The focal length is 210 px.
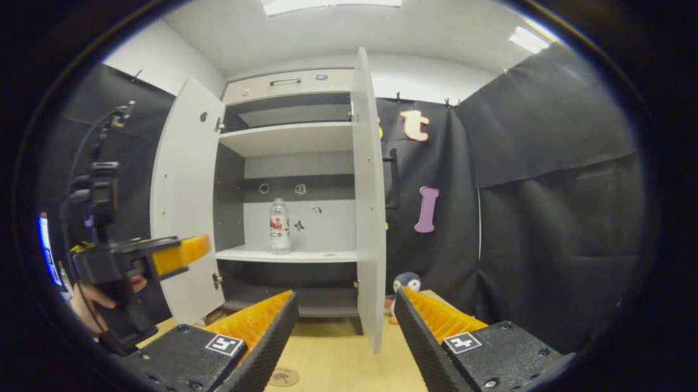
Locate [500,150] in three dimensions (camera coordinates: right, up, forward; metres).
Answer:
(0.839, 0.312, 0.872)

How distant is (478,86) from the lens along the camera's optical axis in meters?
1.28

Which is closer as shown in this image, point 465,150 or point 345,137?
point 345,137

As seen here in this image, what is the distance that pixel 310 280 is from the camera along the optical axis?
0.86 meters

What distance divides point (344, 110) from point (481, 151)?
86.1cm

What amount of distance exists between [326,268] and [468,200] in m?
0.92

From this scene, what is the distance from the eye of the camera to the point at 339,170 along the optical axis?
87.9 centimetres

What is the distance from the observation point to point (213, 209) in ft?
1.89

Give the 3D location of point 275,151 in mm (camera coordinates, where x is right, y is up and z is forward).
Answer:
(-312, 222, 825)

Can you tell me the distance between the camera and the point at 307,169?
2.867 ft

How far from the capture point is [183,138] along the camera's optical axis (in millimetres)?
392

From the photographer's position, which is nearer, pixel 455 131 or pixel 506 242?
pixel 506 242

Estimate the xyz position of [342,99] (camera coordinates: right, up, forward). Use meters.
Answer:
(-0.022, 0.407, 0.679)

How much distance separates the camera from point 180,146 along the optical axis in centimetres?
38.1

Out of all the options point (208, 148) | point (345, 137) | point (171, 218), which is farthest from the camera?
point (345, 137)

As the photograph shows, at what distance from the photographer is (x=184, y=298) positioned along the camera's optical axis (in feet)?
1.10

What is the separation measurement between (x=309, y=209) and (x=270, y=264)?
0.35 metres

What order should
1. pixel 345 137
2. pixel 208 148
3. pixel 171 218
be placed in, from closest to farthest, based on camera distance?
pixel 171 218 → pixel 208 148 → pixel 345 137

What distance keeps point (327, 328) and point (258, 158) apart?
872 mm

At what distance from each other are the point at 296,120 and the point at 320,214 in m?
0.49

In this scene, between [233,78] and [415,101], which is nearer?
[233,78]

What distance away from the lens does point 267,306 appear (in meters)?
0.11

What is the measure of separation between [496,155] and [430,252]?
0.75 metres
